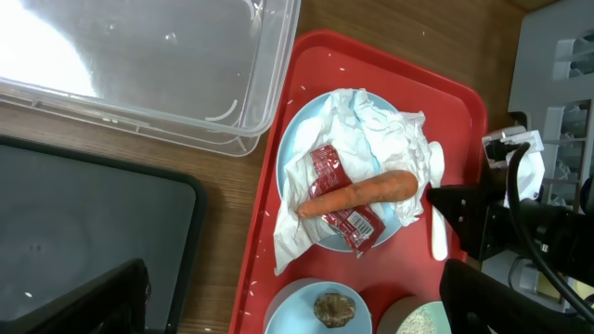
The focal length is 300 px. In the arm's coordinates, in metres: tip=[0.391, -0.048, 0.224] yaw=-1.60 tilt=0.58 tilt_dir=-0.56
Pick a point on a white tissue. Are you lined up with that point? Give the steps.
White tissue: at (391, 130)
Where the gripper would land: (226, 206)
Gap right in the picture ≈ 0.185 m
Gap up in the picture ≈ 0.088 m
Picture right, in the arm's axes = (cos(yaw), sin(yaw)) = (cos(-1.60), sin(-1.60)) = (-0.029, -1.000)
Picture up, in the arm's axes = (-sin(yaw), cos(yaw)) = (1.000, -0.029)
Move = gap right × picture right + gap up × picture up = 0.185 × (-0.029, -1.000) + 0.088 × (1.000, -0.029) = (0.083, -0.188) m
Target = tip + move = (0.391, -0.048) + (0.083, -0.188) = (0.474, -0.236) m
Length of the move = √(0.083² + (-0.188)²) = 0.206 m
Lined up (within 0.02 m)? 0.206 ≥ 0.02, so no
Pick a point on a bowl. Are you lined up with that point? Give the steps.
Bowl: at (290, 318)
Where the gripper would land: (226, 206)
Gap right in the picture ≈ 0.071 m
Gap up in the picture ≈ -0.125 m
Picture right, in the arm's axes = (cos(yaw), sin(yaw)) = (cos(-1.60), sin(-1.60)) = (-0.029, -1.000)
Picture up, in the arm's axes = (-sin(yaw), cos(yaw)) = (1.000, -0.029)
Move = gap right × picture right + gap up × picture up = 0.071 × (-0.029, -1.000) + (-0.125) × (1.000, -0.029) = (-0.127, -0.067) m
Target = tip + move = (0.391, -0.048) + (-0.127, -0.067) = (0.264, -0.115) m
Length of the move = √((-0.127)² + (-0.067)²) = 0.144 m
Lined up (within 0.02 m)? 0.144 ≥ 0.02, so no
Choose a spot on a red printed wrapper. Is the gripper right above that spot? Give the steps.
Red printed wrapper: at (355, 222)
Where the gripper would land: (226, 206)
Gap right in the picture ≈ 0.143 m
Gap up in the picture ≈ -0.019 m
Picture right, in the arm's axes = (cos(yaw), sin(yaw)) = (cos(-1.60), sin(-1.60)) = (-0.029, -1.000)
Picture up, in the arm's axes = (-sin(yaw), cos(yaw)) = (1.000, -0.029)
Move = gap right × picture right + gap up × picture up = 0.143 × (-0.029, -1.000) + (-0.019) × (1.000, -0.029) = (-0.023, -0.142) m
Target = tip + move = (0.391, -0.048) + (-0.023, -0.142) = (0.368, -0.190) m
Length of the move = √((-0.023)² + (-0.142)²) = 0.144 m
Lined up (within 0.02 m)? 0.144 ≥ 0.02, so no
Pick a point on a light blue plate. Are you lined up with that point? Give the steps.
Light blue plate: at (332, 242)
Where the gripper would land: (226, 206)
Gap right in the picture ≈ 0.116 m
Gap up in the picture ≈ -0.041 m
Picture right, in the arm's axes = (cos(yaw), sin(yaw)) = (cos(-1.60), sin(-1.60)) = (-0.029, -1.000)
Picture up, in the arm's axes = (-sin(yaw), cos(yaw)) = (1.000, -0.029)
Move = gap right × picture right + gap up × picture up = 0.116 × (-0.029, -1.000) + (-0.041) × (1.000, -0.029) = (-0.044, -0.115) m
Target = tip + move = (0.391, -0.048) + (-0.044, -0.115) = (0.347, -0.163) m
Length of the move = √((-0.044)² + (-0.115)²) = 0.123 m
Lined up (within 0.02 m)? 0.123 ≥ 0.02, so no
